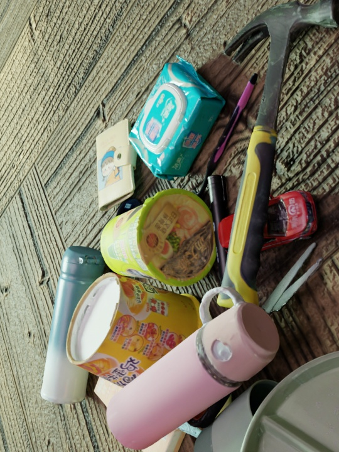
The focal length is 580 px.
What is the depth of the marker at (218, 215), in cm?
66.9
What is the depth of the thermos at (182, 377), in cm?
55.7
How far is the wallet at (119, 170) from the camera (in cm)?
81.7
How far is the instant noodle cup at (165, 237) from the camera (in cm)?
69.5
